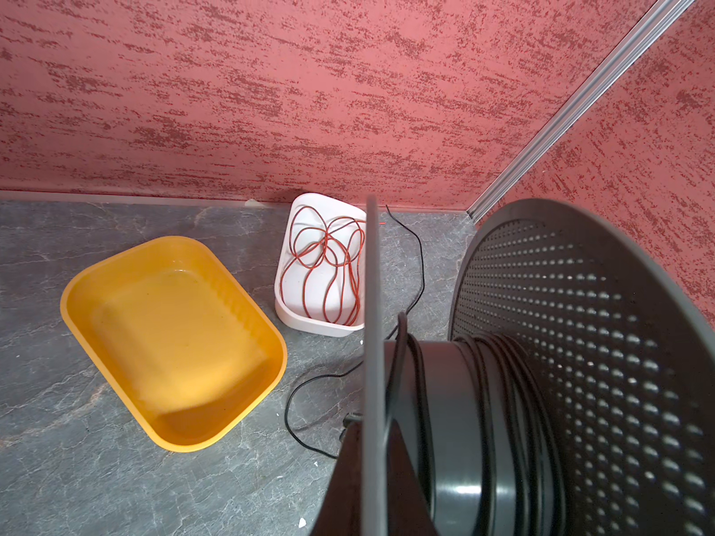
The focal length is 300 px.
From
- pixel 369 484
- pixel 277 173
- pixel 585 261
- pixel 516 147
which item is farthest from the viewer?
pixel 516 147

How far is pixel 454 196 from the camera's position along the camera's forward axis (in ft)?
2.681

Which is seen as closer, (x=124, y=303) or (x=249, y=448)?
(x=249, y=448)

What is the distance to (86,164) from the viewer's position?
46.1cm

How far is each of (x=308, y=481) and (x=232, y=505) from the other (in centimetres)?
9.1

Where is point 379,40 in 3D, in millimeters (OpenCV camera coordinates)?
(32, -299, 421)

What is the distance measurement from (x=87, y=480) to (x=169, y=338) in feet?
0.498

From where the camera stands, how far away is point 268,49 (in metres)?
0.394

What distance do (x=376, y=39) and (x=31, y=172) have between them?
1.703 ft

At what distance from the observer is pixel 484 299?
0.159 meters

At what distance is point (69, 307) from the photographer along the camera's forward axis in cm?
34.8

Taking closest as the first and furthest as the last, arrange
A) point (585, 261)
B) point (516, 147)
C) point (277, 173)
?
point (585, 261), point (277, 173), point (516, 147)

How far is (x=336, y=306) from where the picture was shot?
541 millimetres

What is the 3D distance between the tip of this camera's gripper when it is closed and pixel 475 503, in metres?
0.038

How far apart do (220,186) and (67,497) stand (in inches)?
17.01

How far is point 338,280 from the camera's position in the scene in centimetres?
57.0

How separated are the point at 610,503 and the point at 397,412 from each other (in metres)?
0.060

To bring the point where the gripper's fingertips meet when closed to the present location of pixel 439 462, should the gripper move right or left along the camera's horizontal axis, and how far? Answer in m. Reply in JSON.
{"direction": "right", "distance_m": 0.022}

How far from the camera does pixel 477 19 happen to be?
17.07 inches

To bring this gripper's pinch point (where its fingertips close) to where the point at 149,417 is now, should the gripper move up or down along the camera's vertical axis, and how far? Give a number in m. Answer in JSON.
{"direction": "down", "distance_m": 0.104}

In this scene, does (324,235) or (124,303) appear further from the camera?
(324,235)

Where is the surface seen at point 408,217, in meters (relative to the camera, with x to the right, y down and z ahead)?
(0.130, -0.117, 0.748)

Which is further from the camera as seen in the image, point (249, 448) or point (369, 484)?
point (249, 448)

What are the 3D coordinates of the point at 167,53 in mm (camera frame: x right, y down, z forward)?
(-225, -239, 369)

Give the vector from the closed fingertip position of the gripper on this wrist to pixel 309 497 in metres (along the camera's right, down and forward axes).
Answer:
(-0.064, 0.226, 0.298)

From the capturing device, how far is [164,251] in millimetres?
432

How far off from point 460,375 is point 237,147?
506 mm
